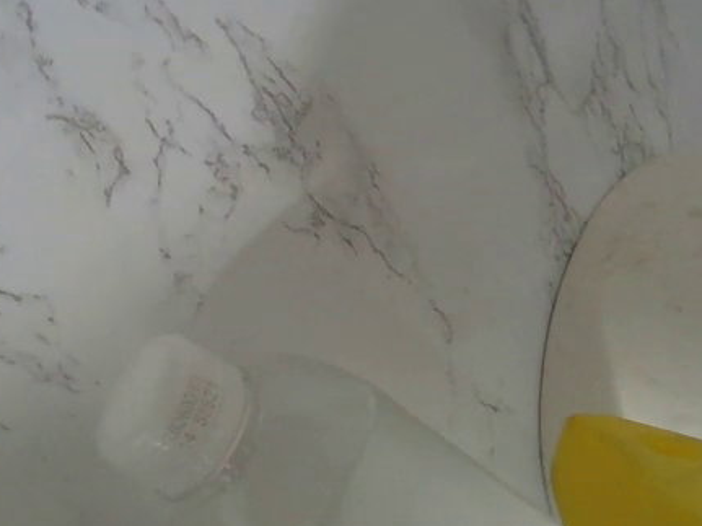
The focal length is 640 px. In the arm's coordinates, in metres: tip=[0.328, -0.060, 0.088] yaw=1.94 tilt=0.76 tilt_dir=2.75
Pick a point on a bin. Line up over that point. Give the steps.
Bin: at (670, 297)
Where the gripper would land: (99, 362)
Error right in the picture ~ 0.181 m
Error up in the picture ~ 0.014 m
Picture right, in the arm's axes = (cos(yaw), sin(yaw)) = (cos(1.94), sin(1.94)) = (-0.361, 0.933)
Picture up, in the arm's axes = (-sin(yaw), cos(yaw)) = (-0.933, -0.361)
Move = error right * picture right + error up * picture up = 0.181 * (-0.361, 0.933) + 0.014 * (-0.933, -0.361) = (-0.078, 0.164) m
Target = tip + move = (0.328, -0.060) + (-0.078, 0.164) = (0.250, 0.104) m
Length of the move = sqrt((-0.078)**2 + 0.164**2) = 0.182 m
Lined up already (within 0.02 m)? 0.182 >= 0.02, so no
